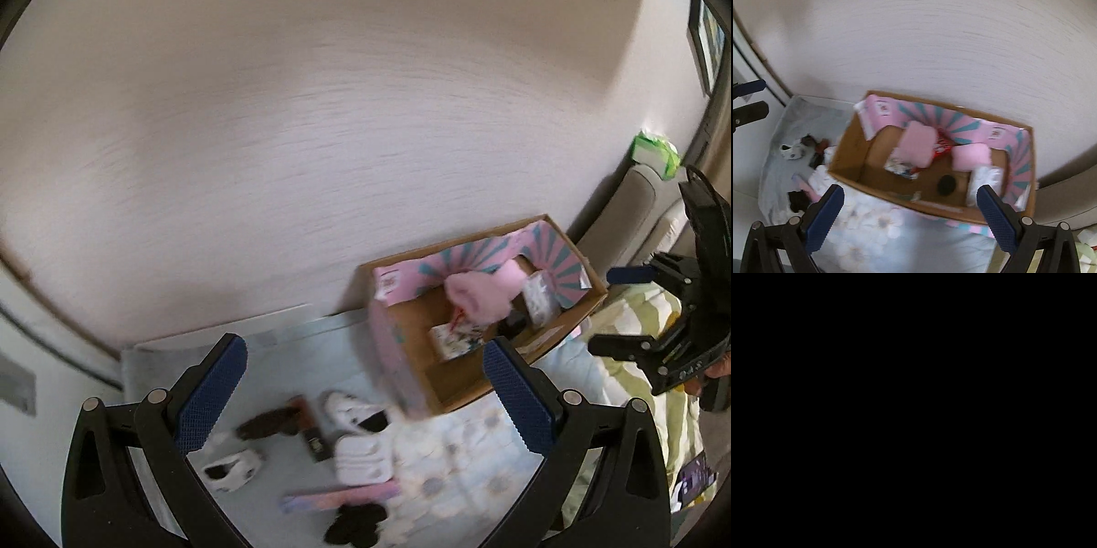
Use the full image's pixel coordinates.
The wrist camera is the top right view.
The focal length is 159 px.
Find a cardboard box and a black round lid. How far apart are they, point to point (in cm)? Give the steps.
Cardboard box: pixel (854, 161), depth ~ 28.6 cm
Black round lid: pixel (946, 184), depth ~ 26.8 cm
Gap across the image ~ 17.3 cm
Depth gap = 28.6 - 26.8 = 1.8 cm
Straight-line distance = sqrt(gap across the image**2 + depth gap**2) = sqrt(17.3**2 + 1.8**2) = 17.4 cm
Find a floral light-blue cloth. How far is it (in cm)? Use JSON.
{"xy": [878, 236], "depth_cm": 23.6}
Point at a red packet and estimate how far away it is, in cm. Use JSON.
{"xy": [942, 144], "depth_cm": 29.3}
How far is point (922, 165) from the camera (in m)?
0.243
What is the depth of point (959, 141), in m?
0.301
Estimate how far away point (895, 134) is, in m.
0.342
